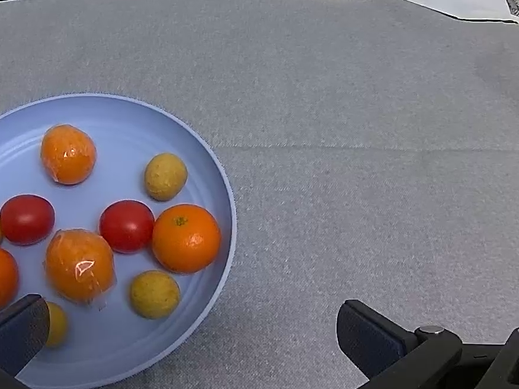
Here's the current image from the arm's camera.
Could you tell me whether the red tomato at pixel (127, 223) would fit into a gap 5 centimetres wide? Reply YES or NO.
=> YES
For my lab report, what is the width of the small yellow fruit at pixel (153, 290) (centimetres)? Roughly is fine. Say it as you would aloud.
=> Three centimetres
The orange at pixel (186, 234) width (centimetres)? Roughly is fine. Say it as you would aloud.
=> Four centimetres
